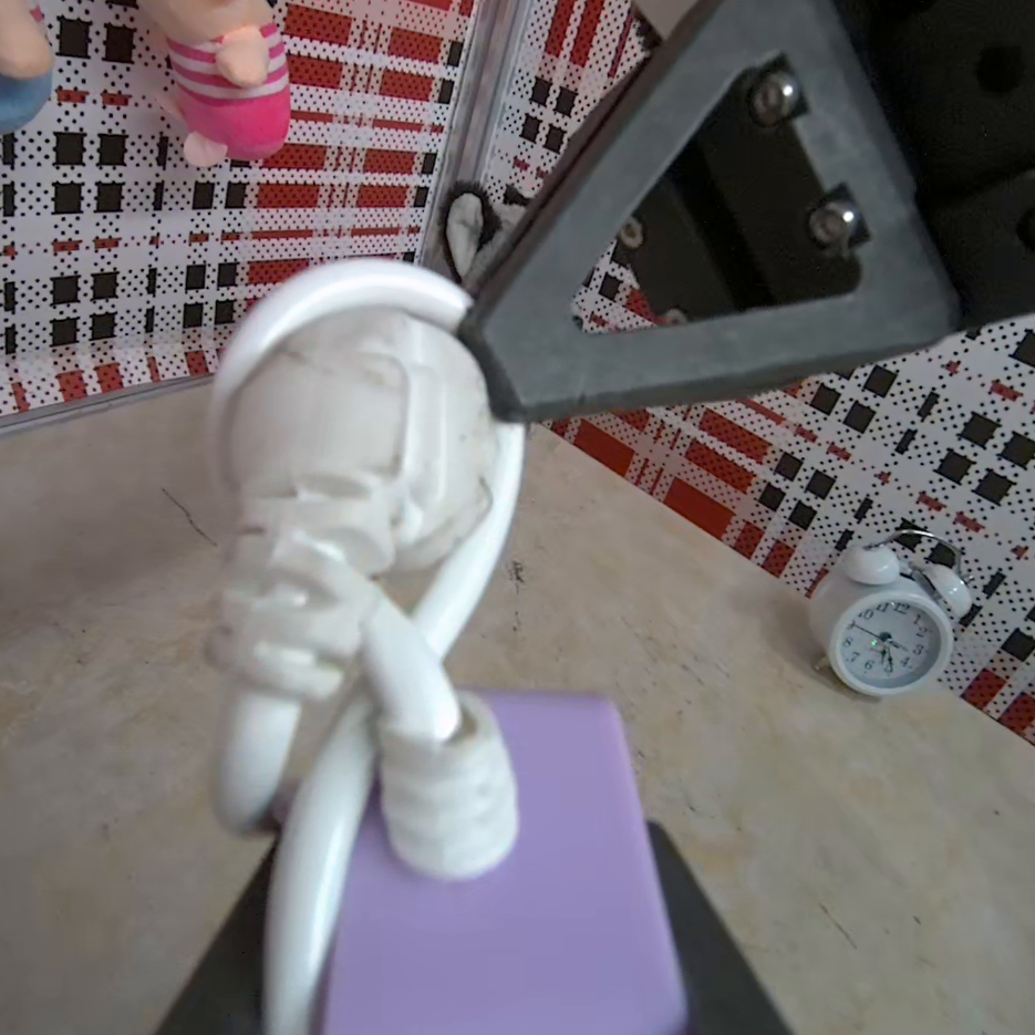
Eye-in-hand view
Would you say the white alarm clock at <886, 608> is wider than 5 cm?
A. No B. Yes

B

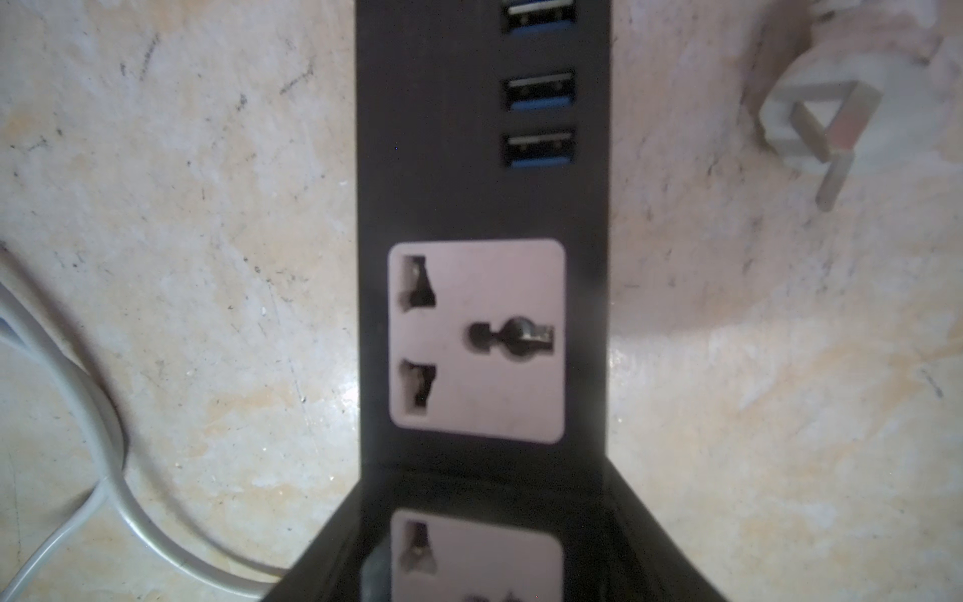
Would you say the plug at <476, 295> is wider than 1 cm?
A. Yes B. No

A

